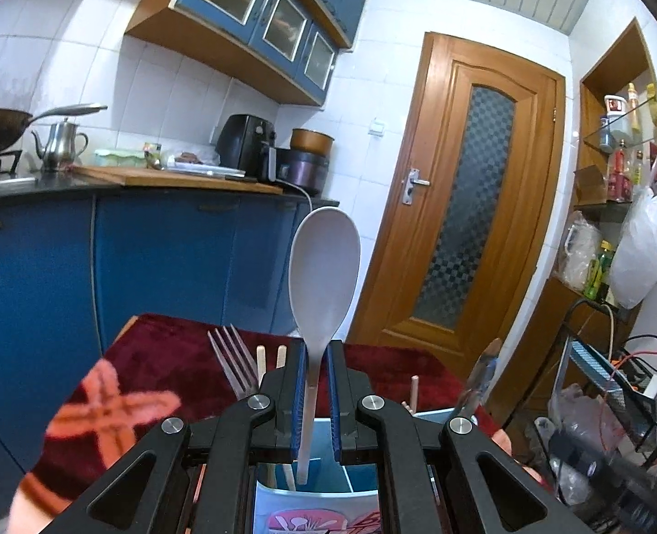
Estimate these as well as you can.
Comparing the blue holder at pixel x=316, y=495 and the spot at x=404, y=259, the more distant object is the spot at x=404, y=259.
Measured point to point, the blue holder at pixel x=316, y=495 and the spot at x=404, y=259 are 132.0 cm apart.
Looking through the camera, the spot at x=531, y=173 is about 110.4 cm away.
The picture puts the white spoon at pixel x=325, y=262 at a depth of 11.6 cm.
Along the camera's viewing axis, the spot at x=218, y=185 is 65.5 cm out.
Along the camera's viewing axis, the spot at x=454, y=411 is 21.2 cm out.
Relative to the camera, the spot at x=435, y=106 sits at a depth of 116.7 cm.
